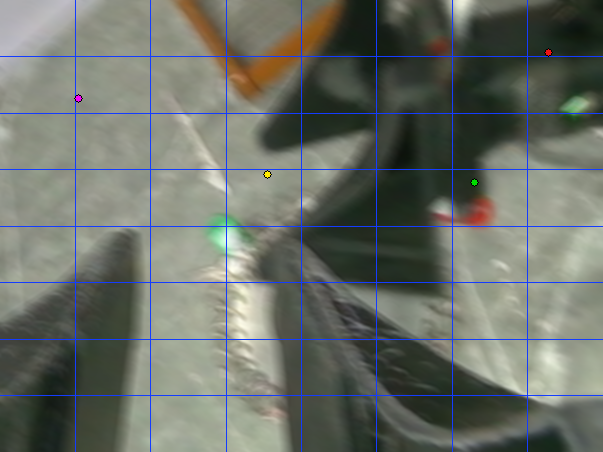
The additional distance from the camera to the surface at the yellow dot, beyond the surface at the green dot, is 0.235 meters.
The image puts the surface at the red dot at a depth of 0.284 meters.
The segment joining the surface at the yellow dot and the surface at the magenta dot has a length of 0.193 meters.
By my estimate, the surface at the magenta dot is 0.609 meters from the camera.
